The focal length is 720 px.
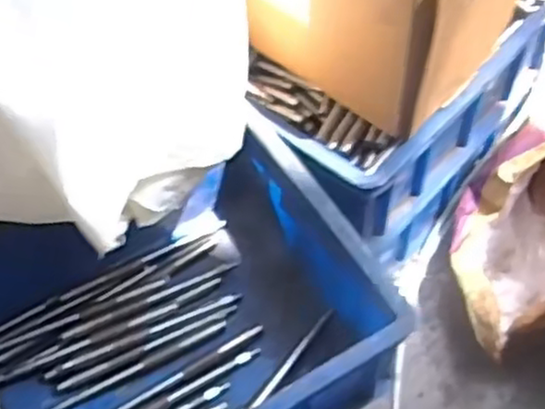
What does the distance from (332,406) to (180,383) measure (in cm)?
16.5

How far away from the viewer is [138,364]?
2.355 ft

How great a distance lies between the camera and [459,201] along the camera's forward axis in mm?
898

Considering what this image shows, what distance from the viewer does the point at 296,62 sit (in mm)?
713

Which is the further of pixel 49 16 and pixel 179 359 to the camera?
pixel 179 359

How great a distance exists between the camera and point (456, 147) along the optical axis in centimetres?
82.9

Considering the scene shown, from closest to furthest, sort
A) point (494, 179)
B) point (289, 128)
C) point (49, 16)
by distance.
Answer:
1. point (49, 16)
2. point (289, 128)
3. point (494, 179)

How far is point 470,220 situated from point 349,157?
0.27 m

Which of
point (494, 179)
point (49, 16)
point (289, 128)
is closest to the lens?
point (49, 16)

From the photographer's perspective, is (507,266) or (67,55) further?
(507,266)

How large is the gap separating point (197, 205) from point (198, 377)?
0.606 ft

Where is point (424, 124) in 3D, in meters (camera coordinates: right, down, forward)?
(0.147, -0.078, 0.684)

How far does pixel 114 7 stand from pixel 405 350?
537 mm

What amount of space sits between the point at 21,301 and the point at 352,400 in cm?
34.8

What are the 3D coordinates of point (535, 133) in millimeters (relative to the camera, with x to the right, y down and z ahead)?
(317, -86, 851)

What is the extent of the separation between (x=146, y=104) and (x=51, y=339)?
29.4cm

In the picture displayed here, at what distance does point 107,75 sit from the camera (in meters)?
0.55

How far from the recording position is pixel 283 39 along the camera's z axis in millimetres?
706

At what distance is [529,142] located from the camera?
85.5cm

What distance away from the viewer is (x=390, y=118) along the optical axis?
66.1cm

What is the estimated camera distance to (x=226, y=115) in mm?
590

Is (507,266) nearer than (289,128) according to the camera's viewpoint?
No

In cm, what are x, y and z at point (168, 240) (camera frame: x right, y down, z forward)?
(-11.3, 3.9, 79.3)
